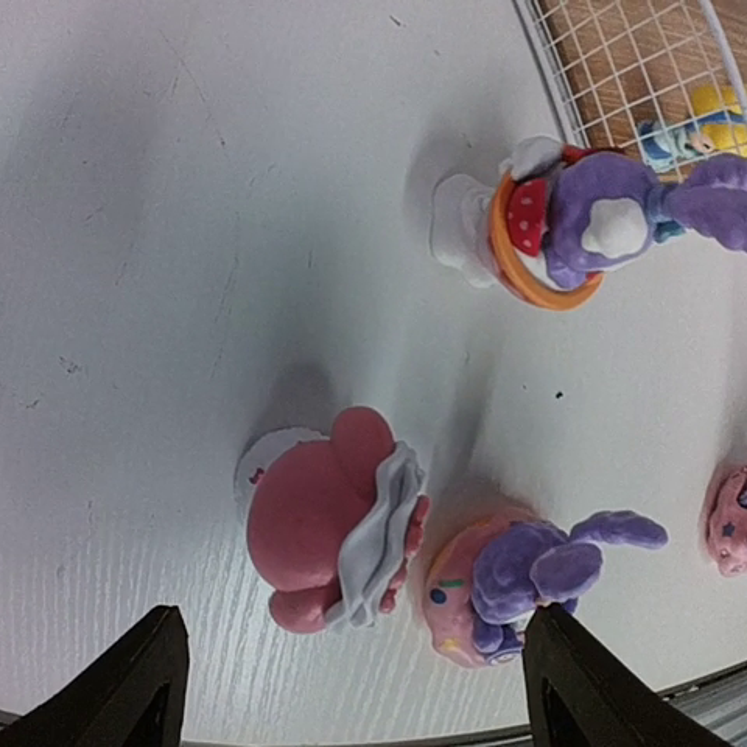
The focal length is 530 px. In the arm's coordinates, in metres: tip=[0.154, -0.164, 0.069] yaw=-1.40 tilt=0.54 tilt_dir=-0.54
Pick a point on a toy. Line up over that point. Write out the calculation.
Toy: pixel (336, 501)
Where the gripper would land: (329, 601)
Error right in the image ~ 0.004 m
Error up in the image ~ 0.022 m
Image right, in the arm's axes = (cos(yaw), sin(yaw)) = (cos(-1.40), sin(-1.40)) = (0.170, -0.985)
Image up, in the arm's axes = (-sin(yaw), cos(yaw)) = (0.985, 0.170)
Move = error right * image right + error up * image up = 0.004 * (0.170, -0.985) + 0.022 * (0.985, 0.170) = (0.022, 0.000) m
Goal = tip + move = (0.154, -0.164) + (0.022, 0.000) = (0.176, -0.164) m
Length of the move = sqrt(0.022**2 + 0.000**2) = 0.022 m
Lined up to begin with (within 0.02 m)? 0.022 >= 0.02, so no
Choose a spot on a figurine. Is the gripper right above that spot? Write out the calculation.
Figurine: pixel (571, 213)
Where the gripper would land: (329, 601)
Error right in the image ~ 0.058 m
Error up in the image ~ 0.088 m
Image right, in the arm's axes = (cos(yaw), sin(yaw)) = (cos(-1.40), sin(-1.40)) = (0.170, -0.985)
Image up, in the arm's axes = (-sin(yaw), cos(yaw)) = (0.985, 0.170)
Move = error right * image right + error up * image up = 0.058 * (0.170, -0.985) + 0.088 * (0.985, 0.170) = (0.097, -0.042) m
Goal = tip + move = (0.154, -0.164) + (0.097, -0.042) = (0.251, -0.206) m
Length of the move = sqrt(0.097**2 + (-0.042)**2) = 0.106 m
Lined up (within 0.02 m)? 0.106 >= 0.02, so no
